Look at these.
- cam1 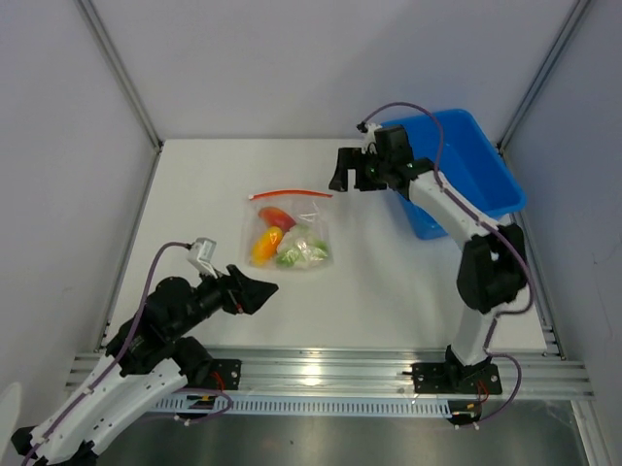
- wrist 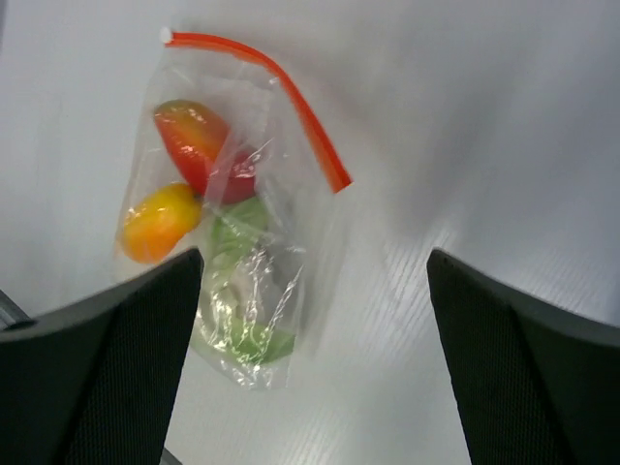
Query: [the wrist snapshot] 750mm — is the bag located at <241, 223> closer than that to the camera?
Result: Yes.
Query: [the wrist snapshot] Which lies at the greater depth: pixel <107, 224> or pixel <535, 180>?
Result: Pixel <107, 224>.
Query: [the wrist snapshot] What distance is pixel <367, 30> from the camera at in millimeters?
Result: 277mm.
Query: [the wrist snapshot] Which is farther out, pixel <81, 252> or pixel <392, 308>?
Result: Pixel <81, 252>.
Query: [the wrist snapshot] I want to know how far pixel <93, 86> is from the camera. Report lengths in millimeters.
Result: 415mm.
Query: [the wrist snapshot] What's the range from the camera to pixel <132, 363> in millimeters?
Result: 97mm.
